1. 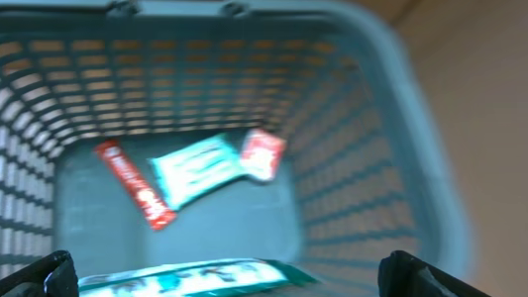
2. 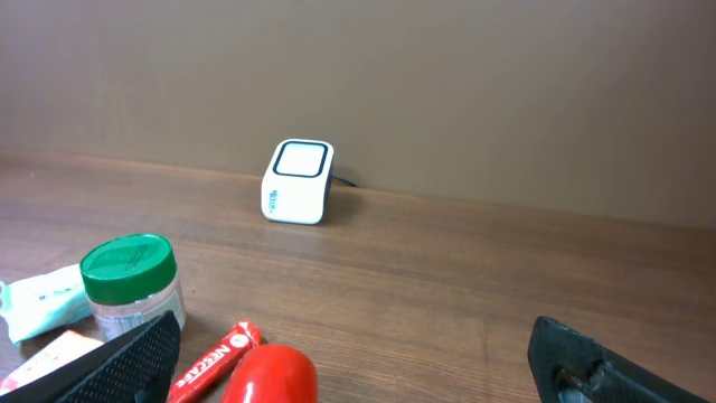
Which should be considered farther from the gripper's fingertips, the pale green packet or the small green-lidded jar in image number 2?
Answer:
The pale green packet
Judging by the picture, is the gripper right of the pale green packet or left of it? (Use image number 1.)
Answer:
Right
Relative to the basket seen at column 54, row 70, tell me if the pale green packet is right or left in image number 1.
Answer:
Right
